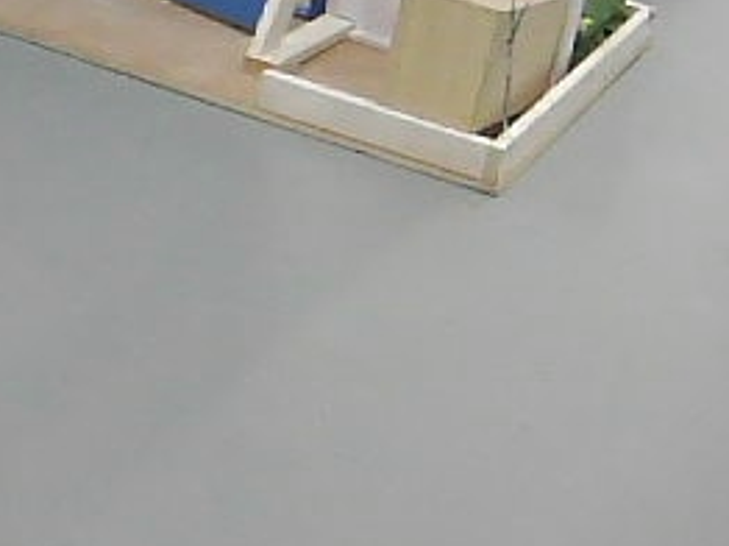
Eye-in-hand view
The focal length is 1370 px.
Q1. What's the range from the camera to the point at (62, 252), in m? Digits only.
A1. 2.167

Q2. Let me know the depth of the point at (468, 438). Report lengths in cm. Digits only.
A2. 188.5

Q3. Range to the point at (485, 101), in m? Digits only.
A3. 2.619

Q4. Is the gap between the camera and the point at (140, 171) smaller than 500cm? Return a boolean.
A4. true

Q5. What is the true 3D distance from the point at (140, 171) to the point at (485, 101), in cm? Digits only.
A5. 66.2

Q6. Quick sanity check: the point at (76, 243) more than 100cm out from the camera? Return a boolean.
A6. true

